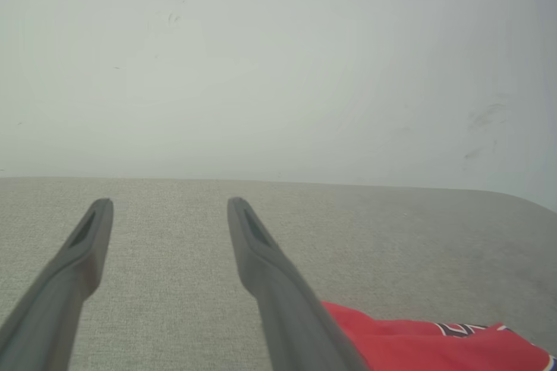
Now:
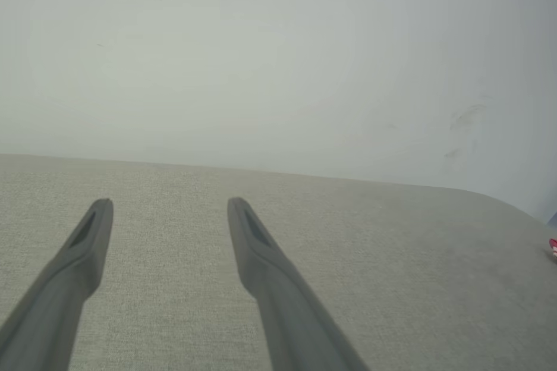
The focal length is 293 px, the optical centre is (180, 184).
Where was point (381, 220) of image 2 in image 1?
[408, 228]
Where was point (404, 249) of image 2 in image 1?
[433, 256]
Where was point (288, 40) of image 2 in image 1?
[300, 53]
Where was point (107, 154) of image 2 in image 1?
[127, 172]
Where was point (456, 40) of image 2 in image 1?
[469, 42]
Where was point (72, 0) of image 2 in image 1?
[91, 27]
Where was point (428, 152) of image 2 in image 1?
[447, 154]
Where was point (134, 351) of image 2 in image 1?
[180, 369]
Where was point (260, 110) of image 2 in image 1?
[275, 122]
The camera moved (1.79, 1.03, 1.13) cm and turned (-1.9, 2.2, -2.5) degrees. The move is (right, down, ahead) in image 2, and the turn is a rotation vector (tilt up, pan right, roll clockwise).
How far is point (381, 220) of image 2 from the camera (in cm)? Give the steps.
Match in image 1: (408, 228)
Lens distortion: too large to triangulate
Estimated depth ≈ 38.4 cm
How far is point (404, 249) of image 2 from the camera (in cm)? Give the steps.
Match in image 1: (433, 256)
Lens distortion: too large to triangulate
Estimated depth ≈ 33.2 cm
